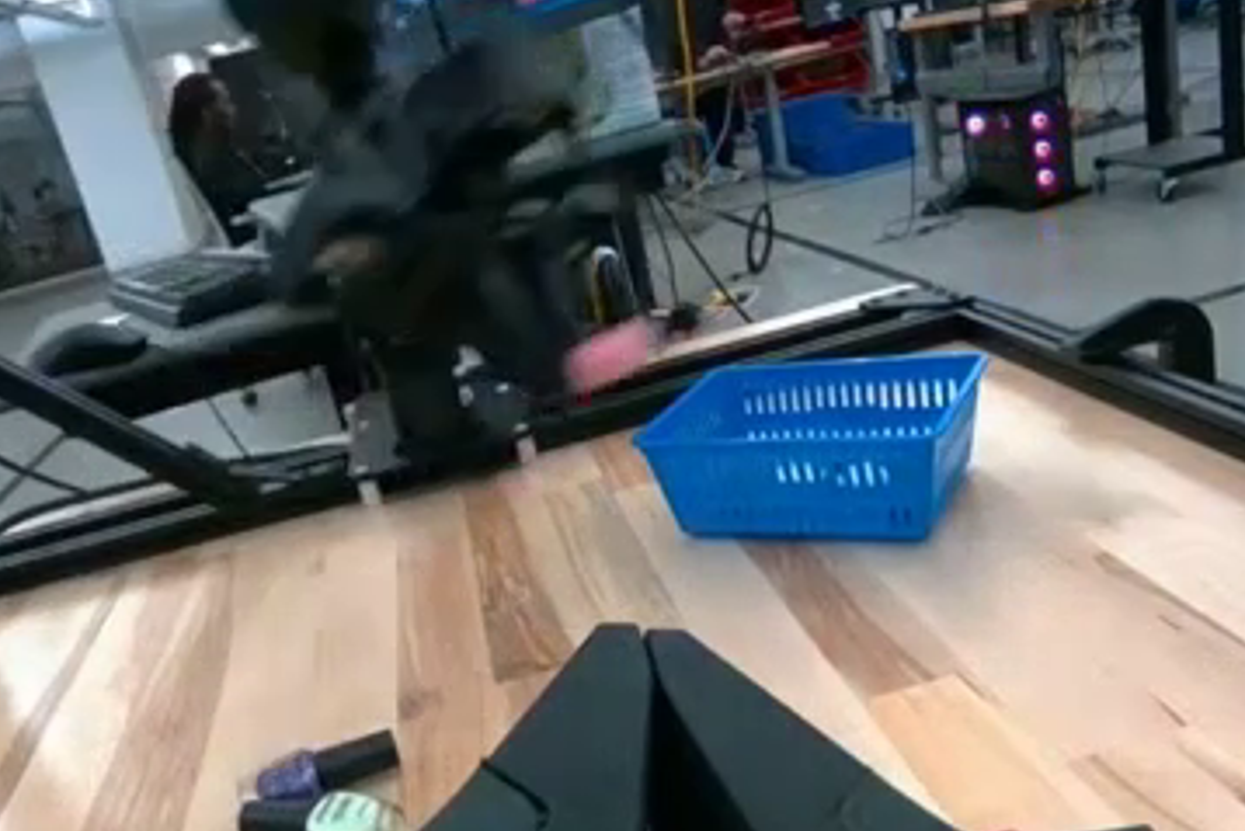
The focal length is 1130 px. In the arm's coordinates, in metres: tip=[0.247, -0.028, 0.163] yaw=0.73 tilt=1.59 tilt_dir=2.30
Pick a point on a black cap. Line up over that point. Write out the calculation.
Black cap: at (352, 759)
Where the gripper would land: below the picture
Offset right in the picture ≈ -0.129 m
Offset up in the picture ≈ 0.280 m
Picture right, in the arm's axes = (cos(yaw), sin(yaw)) = (cos(0.73), sin(0.73)) = (0.745, 0.667)
Picture up, in the arm's axes = (-sin(yaw), cos(yaw)) = (-0.667, 0.745)
Move = offset right · picture right + offset up · picture up = -0.129 · (0.745, 0.667) + 0.280 · (-0.667, 0.745) = (-0.283, 0.123) m
Target = tip + move = (0.247, -0.028) + (-0.283, 0.123) = (-0.036, 0.095) m
Length of the move = √((-0.283)² + 0.123²) = 0.309 m
Already lined up (within 0.02 m)? 0.309 ≥ 0.02, so no
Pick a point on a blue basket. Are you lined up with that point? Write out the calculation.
Blue basket: at (801, 446)
Where the gripper would land: below the picture
Offset right in the picture ≈ 0.081 m
Offset up in the picture ≈ 0.400 m
Picture right, in the arm's axes = (cos(yaw), sin(yaw)) = (cos(0.73), sin(0.73)) = (0.745, 0.667)
Picture up, in the arm's axes = (-sin(yaw), cos(yaw)) = (-0.667, 0.745)
Move = offset right · picture right + offset up · picture up = 0.081 · (0.745, 0.667) + 0.400 · (-0.667, 0.745) = (-0.206, 0.352) m
Target = tip + move = (0.247, -0.028) + (-0.206, 0.352) = (0.041, 0.324) m
Length of the move = √((-0.206)² + 0.352²) = 0.408 m
Lined up (within 0.02 m)? 0.408 ≥ 0.02, so no
